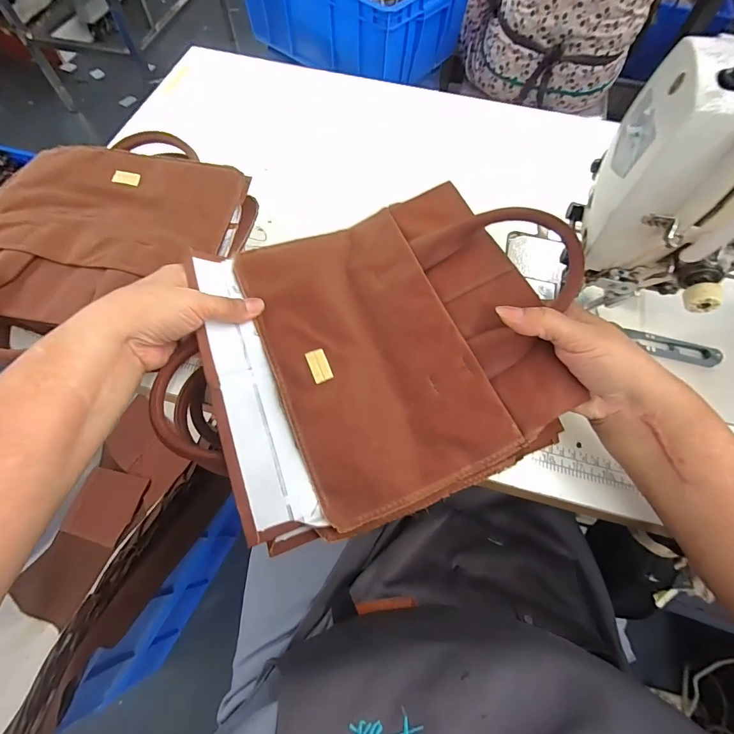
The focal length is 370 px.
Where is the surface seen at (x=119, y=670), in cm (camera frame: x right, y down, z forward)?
(-44.3, 54.2, 66.2)

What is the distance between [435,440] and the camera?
0.28m

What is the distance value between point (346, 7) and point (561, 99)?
0.56m

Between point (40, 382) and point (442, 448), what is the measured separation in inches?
9.99

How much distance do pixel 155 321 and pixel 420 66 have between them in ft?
3.63

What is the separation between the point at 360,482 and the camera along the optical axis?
27.2cm

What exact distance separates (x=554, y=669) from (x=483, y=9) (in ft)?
4.55

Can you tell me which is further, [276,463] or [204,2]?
[204,2]

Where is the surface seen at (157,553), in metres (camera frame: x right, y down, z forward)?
(-0.310, 0.276, 0.549)

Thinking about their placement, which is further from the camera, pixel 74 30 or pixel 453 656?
pixel 74 30

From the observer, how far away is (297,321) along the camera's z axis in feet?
1.04

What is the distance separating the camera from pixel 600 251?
0.28 m

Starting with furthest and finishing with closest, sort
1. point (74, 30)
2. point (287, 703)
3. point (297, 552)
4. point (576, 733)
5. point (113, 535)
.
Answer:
point (74, 30) → point (113, 535) → point (297, 552) → point (287, 703) → point (576, 733)

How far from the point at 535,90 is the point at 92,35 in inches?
88.81

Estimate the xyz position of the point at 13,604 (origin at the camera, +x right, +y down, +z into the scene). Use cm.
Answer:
(-53.3, 35.7, 55.9)

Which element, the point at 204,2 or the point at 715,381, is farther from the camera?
the point at 204,2

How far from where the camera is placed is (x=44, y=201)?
1.278 feet

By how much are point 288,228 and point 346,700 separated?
0.43 m

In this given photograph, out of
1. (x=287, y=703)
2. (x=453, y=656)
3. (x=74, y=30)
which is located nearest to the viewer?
(x=287, y=703)

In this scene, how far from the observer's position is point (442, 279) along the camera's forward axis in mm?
310

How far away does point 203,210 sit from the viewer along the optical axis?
1.274ft

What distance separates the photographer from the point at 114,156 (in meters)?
0.41

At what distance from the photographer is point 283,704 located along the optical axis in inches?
8.37
